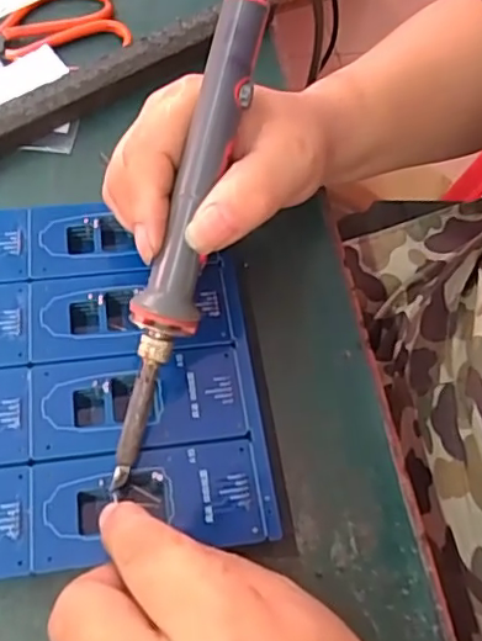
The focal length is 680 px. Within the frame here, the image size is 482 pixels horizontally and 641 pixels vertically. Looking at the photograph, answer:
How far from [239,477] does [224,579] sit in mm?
73

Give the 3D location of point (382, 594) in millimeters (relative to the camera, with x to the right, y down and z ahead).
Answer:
(56, 109, 305)

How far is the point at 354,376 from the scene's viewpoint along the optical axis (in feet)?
1.110

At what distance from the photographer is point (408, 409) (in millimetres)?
445

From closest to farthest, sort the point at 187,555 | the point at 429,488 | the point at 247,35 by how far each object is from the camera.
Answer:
the point at 187,555 → the point at 247,35 → the point at 429,488

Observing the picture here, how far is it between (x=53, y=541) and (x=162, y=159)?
0.154m

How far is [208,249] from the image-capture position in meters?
0.261

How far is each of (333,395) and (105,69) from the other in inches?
8.62

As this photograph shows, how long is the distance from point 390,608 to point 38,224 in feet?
0.744

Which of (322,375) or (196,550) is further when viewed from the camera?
(322,375)

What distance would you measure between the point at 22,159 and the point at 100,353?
13.2 centimetres

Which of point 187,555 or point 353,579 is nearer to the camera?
point 187,555

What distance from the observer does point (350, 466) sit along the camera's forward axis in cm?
32.0

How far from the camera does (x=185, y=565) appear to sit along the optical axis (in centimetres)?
22.5

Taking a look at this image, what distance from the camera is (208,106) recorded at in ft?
0.857

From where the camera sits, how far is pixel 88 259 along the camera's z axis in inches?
12.83

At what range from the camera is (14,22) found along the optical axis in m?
0.393

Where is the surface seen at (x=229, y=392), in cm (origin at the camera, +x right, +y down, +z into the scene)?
(-0.5, 3.0, 31.0)

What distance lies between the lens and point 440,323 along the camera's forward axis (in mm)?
421

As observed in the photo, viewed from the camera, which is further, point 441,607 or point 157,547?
point 441,607

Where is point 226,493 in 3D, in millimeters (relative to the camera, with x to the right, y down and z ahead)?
(-7, 68, 294)

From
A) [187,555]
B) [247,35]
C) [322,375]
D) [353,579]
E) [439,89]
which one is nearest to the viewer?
[187,555]

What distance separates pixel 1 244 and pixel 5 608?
154 millimetres
